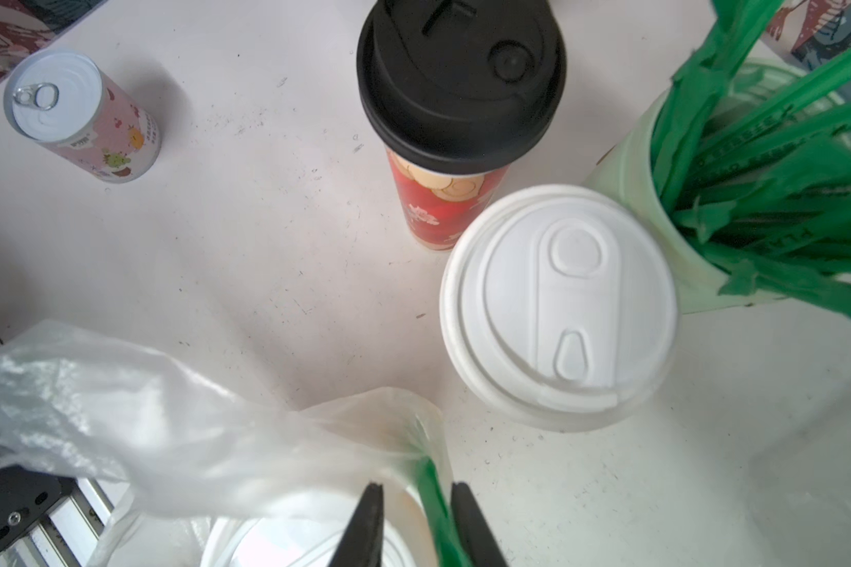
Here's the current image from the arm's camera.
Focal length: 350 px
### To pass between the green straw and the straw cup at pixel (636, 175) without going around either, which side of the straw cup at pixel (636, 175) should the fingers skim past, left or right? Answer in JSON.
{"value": "left"}

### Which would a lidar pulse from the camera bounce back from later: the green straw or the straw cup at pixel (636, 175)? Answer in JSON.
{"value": "the straw cup"}

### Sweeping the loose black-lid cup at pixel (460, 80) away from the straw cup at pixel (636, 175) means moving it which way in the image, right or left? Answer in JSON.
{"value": "left"}

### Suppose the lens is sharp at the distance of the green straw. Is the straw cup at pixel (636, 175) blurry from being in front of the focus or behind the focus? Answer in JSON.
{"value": "behind the focus"}

